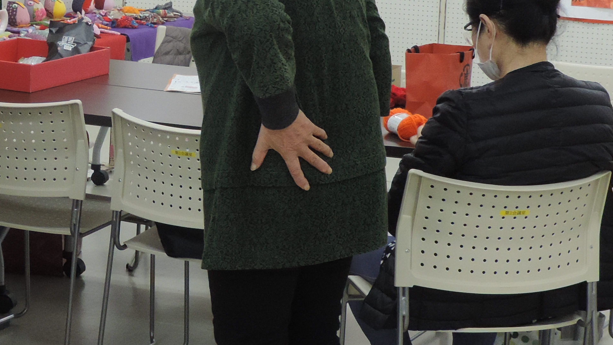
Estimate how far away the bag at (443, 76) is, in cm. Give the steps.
Opposite edges: (429, 43), (429, 118)
Real size ≈ 19.1 cm
Size in pixels = 118 - 43 = 75 px
Focal length ≈ 1800 px
Distance = focal length × real size / size in pixels = 1800 × 19.1 / 75 = 458.4 cm
